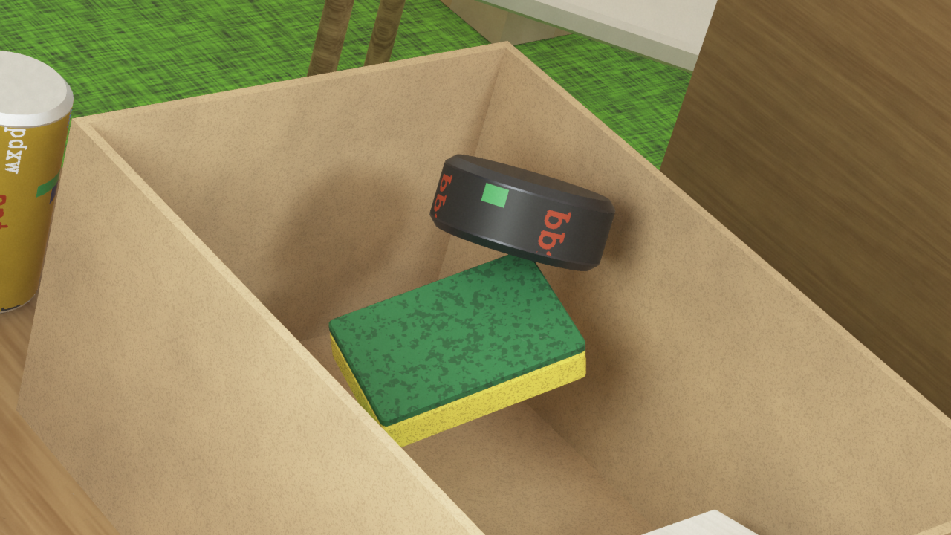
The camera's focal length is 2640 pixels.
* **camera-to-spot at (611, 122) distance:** 3.32m
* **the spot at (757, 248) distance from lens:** 1.81m
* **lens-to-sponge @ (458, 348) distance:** 1.23m
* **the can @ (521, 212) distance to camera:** 1.22m
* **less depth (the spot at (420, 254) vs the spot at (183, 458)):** the spot at (183, 458)
